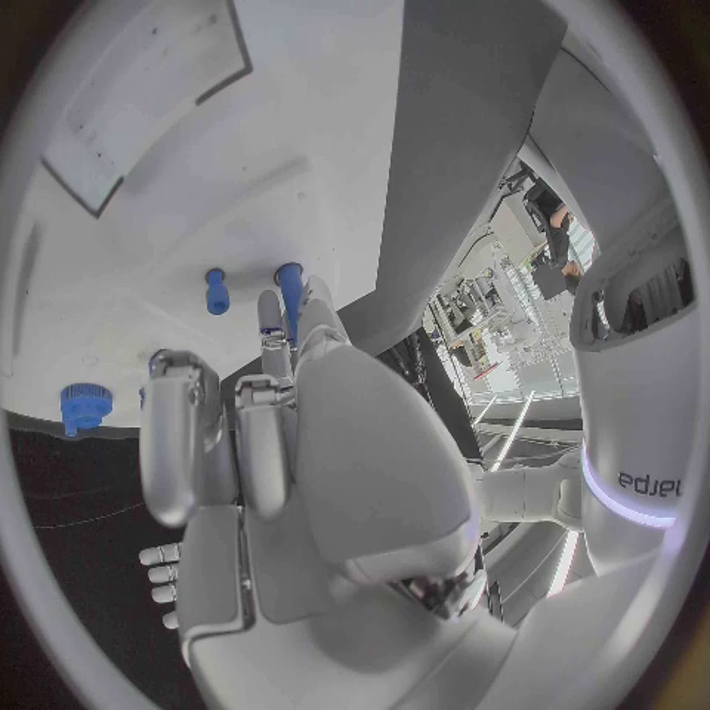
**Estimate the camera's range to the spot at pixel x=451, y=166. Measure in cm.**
12.1

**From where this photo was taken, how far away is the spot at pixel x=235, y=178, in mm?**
67

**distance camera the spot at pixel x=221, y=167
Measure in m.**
0.060

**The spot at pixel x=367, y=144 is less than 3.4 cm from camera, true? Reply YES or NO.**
NO

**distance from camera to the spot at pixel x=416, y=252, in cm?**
21.4

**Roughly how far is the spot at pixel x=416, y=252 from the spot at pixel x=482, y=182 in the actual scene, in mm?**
100

